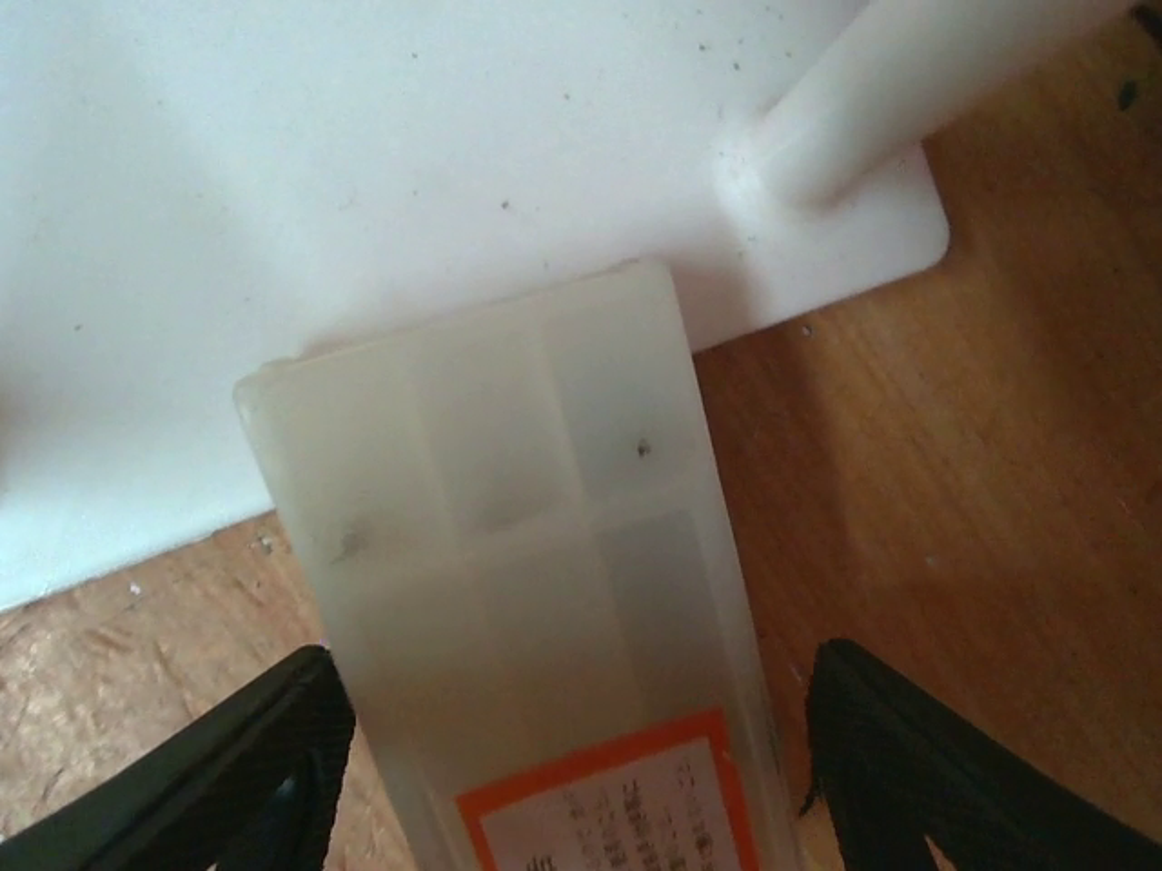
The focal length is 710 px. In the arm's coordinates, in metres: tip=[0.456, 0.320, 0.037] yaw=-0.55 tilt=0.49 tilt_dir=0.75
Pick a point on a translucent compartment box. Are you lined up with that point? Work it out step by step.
Translucent compartment box: at (529, 545)
Where the gripper would land: (581, 675)
Error right in the image ≈ -0.008 m
Error up in the image ≈ 0.020 m
Image right, in the arm's axes = (cos(yaw), sin(yaw)) = (cos(-0.55), sin(-0.55)) = (0.853, -0.523)
Image up, in the arm's axes = (-sin(yaw), cos(yaw)) = (0.523, 0.853)
Move = error right · image right + error up · image up = -0.008 · (0.853, -0.523) + 0.020 · (0.523, 0.853) = (0.004, 0.021) m
New position = tip + move = (0.456, 0.320) + (0.004, 0.021) = (0.460, 0.341) m
Distance to move = √(0.004² + 0.021²) = 0.021 m
Lined up (within 0.02 m)? 0.021 ≥ 0.02, so no
